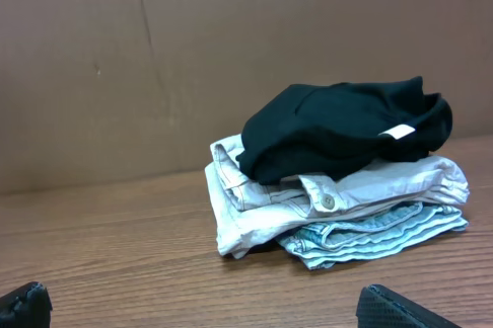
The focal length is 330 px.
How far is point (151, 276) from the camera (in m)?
0.391
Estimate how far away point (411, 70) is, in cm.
53.2
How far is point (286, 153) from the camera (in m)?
0.343
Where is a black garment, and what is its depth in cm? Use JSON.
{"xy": [310, 135], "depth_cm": 33.0}
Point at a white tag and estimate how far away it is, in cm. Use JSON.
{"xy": [401, 131], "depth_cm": 32.3}
